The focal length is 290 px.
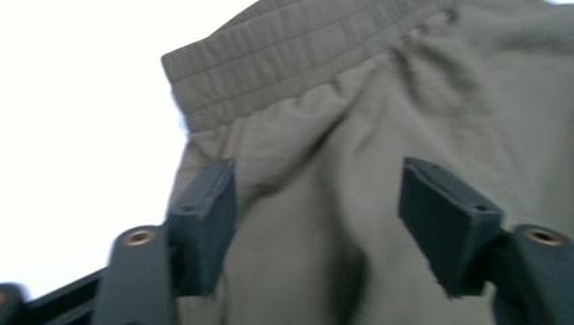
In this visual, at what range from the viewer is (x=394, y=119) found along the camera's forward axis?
21.5cm

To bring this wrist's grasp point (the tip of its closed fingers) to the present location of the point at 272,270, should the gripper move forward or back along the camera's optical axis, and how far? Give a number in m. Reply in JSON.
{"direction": "forward", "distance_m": 0.047}

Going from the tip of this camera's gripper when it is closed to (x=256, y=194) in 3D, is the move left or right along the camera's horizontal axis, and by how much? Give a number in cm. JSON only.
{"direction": "left", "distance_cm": 2.8}

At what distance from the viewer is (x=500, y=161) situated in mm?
215

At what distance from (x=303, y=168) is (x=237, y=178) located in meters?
0.042

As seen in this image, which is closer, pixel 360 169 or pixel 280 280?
pixel 280 280

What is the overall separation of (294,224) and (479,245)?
0.369 feet

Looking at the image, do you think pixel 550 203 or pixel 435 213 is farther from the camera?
pixel 550 203

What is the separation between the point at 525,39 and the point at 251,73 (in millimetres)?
268

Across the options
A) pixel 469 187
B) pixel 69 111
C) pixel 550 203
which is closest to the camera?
pixel 469 187

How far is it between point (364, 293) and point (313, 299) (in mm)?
30

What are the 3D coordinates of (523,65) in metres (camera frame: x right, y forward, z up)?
(0.211, 0.261, 0.087)

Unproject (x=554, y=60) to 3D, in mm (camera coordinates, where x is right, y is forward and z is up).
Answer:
(247, 270, 95)

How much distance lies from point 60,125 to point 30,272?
3.27 inches

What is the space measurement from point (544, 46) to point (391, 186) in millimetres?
231

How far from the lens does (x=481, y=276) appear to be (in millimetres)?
72

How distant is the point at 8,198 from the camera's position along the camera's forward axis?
0.154 m

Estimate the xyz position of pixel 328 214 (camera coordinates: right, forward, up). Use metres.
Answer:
(0.025, 0.178, -0.032)

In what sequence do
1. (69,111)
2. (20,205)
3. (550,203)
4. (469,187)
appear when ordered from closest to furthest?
1. (469,187)
2. (20,205)
3. (69,111)
4. (550,203)

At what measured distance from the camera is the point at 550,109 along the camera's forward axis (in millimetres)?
244

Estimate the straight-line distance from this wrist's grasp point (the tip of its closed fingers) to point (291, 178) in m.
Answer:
0.071

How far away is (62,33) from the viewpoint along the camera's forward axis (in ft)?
0.655

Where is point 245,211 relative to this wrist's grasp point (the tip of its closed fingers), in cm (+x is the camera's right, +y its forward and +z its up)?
(-3.4, 5.8, -2.1)

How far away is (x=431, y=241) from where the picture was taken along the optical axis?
0.084 m

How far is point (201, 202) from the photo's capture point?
75 mm

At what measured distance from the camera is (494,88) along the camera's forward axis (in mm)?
244

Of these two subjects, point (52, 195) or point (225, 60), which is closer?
point (52, 195)
